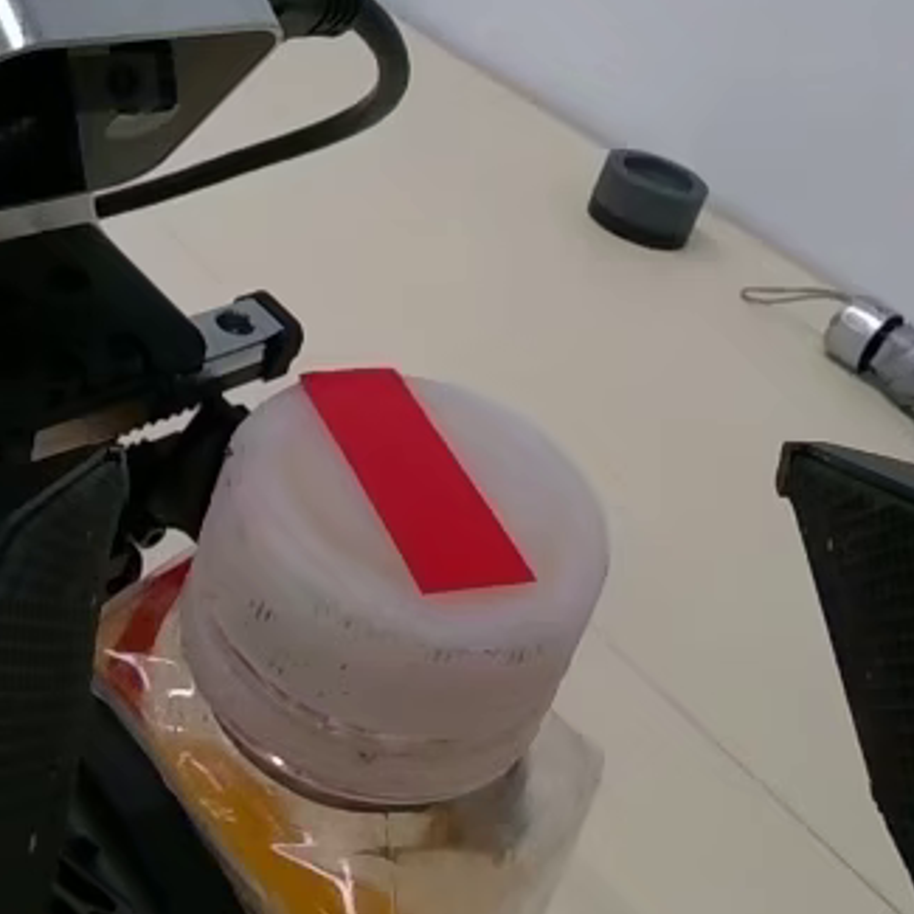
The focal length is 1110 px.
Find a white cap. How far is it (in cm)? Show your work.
Location: (378, 690)
Edges: (203, 526), (572, 656)
Apparent size = √((572 − 203)² + (656 − 526)²) = 391 px
Real size ≈ 3.8 cm
Distance = focal length × real size ÷ apparent size = 1110 × 3.8 ÷ 391 = 10.8 cm
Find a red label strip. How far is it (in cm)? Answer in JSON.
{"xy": [454, 544], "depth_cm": 10.5}
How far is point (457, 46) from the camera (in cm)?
88.3
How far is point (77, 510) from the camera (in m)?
0.089
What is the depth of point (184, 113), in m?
0.146
